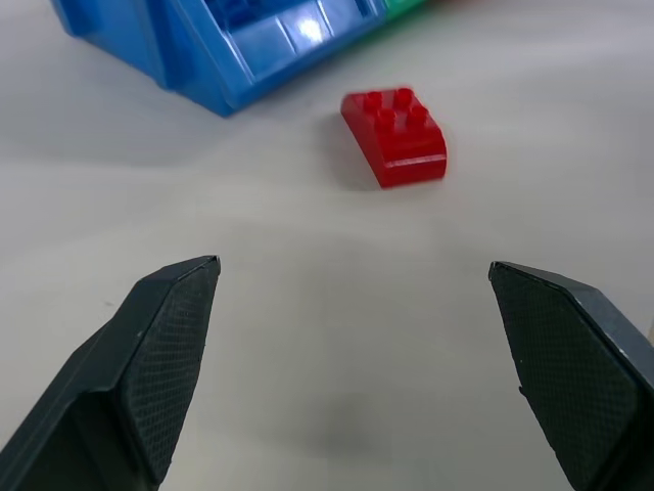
[INFO] depth to the spot at <456, 152>: 7.7 inches
[INFO] depth to the spot at <412, 157>: 7.0 inches
[INFO] depth to the spot at <96, 343>: 2.5 inches
[INFO] depth to the spot at <271, 108>: 8.7 inches
[INFO] depth to the spot at <590, 421>: 2.5 inches
[INFO] depth to the spot at <289, 17>: 7.7 inches
[INFO] sensor-to-spot at <305, 103> distance: 8.8 inches
[INFO] straight-line distance the spot at <271, 108> to the spot at <305, 103>: 0.8 inches
